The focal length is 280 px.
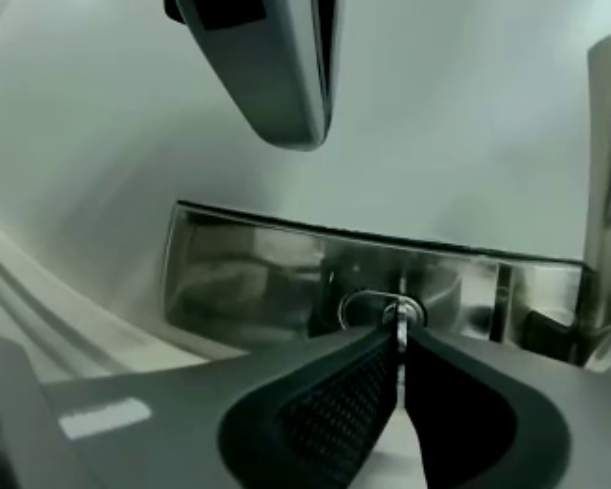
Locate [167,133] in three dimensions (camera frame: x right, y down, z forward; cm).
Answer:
(-9.4, -6.7, 18.2)

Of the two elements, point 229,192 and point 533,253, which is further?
point 229,192

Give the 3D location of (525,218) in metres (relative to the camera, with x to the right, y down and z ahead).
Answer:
(0.107, -0.009, 0.110)

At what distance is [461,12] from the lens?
0.117m

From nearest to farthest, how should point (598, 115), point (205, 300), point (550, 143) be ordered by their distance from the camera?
point (598, 115), point (550, 143), point (205, 300)

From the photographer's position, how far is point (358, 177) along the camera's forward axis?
0.140 meters

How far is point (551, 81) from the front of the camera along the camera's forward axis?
0.099m

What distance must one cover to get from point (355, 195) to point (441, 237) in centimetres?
4.8

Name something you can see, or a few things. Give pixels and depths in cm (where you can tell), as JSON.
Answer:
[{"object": "key", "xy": [402, 321]}, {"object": "round cylinder", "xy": [366, 311], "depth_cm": 12.7}]

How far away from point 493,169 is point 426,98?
54 mm

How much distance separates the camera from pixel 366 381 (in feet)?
0.287

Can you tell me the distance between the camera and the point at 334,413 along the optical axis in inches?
2.93

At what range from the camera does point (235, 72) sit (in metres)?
0.072

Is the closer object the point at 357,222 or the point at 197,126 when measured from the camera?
the point at 357,222

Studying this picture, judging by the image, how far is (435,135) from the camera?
0.413 ft

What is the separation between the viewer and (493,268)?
0.350 feet

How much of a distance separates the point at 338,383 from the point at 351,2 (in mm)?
201

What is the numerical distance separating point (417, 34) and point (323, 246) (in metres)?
0.134
